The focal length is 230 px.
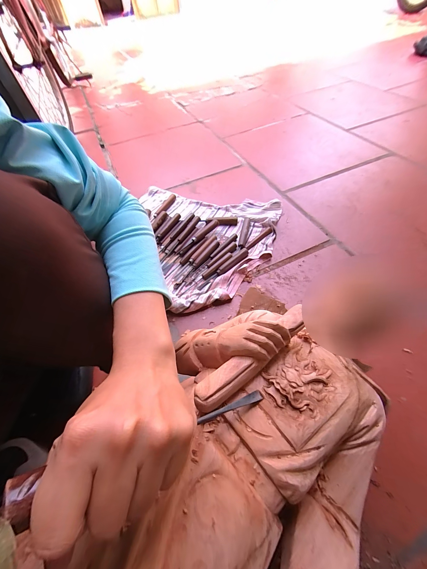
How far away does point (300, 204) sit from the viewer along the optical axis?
31.91 inches

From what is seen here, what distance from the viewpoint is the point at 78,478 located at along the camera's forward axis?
104 millimetres

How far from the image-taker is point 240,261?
62.9 centimetres

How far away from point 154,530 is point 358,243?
29.34 inches

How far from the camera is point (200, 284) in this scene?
1.993 feet

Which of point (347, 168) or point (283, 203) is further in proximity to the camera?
point (347, 168)

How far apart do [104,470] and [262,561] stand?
6.11 inches

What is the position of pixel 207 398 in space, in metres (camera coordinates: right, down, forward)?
(-0.005, 0.097, 0.194)

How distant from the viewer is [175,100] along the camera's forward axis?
1.711 m

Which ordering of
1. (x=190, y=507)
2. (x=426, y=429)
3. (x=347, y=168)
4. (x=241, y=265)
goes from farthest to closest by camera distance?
(x=347, y=168) → (x=241, y=265) → (x=426, y=429) → (x=190, y=507)

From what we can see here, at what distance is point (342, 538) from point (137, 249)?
1.073 feet

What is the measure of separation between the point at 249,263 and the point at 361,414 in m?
0.447

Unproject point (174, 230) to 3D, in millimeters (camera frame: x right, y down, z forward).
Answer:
(-125, -172, 725)

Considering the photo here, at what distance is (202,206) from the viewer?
811 millimetres

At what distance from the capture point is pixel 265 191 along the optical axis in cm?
84.4

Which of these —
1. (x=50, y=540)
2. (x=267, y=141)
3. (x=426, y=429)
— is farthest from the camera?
(x=267, y=141)

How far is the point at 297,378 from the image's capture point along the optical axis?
21.3 cm

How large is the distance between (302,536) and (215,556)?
0.315 feet

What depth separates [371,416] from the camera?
0.235 meters

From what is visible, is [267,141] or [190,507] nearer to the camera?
[190,507]

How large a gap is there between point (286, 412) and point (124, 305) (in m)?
0.173

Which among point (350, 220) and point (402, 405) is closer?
point (402, 405)

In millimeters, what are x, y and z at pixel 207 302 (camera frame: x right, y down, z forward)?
(-15, 44, 552)
